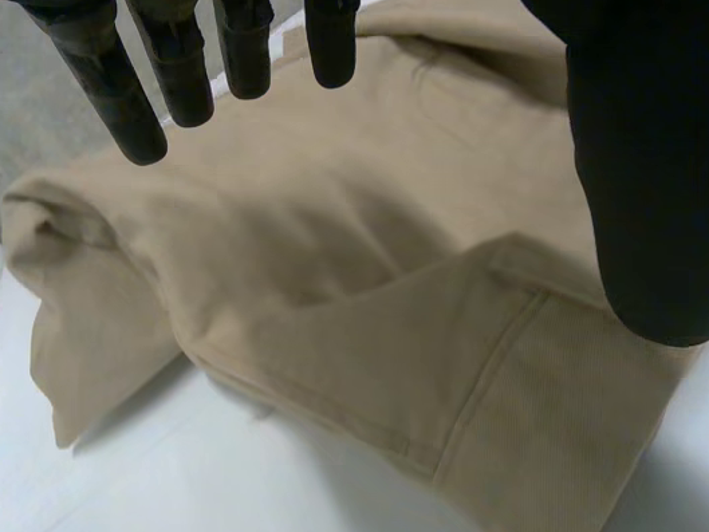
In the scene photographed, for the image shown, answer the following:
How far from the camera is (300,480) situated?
0.645 ft

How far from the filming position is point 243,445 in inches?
8.80

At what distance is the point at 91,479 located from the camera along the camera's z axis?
0.265 metres

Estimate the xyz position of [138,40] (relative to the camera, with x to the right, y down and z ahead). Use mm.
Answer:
(-265, -277, 644)

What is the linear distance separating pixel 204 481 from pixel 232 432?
0.023m

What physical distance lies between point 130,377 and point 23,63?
0.517m

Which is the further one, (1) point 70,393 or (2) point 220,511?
(1) point 70,393

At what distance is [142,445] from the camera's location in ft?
0.852

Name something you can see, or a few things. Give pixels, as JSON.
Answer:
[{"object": "cloth", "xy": [359, 286]}]

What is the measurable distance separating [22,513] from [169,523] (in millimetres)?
124

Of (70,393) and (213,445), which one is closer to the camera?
(213,445)

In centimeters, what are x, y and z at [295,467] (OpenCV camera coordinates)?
(-2.3, 7.8, 20.2)

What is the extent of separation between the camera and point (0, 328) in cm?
49.0

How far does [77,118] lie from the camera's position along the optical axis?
65.8 centimetres

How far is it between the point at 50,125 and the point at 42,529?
544 mm

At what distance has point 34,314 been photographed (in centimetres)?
47.7

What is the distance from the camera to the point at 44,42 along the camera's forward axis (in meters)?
0.609
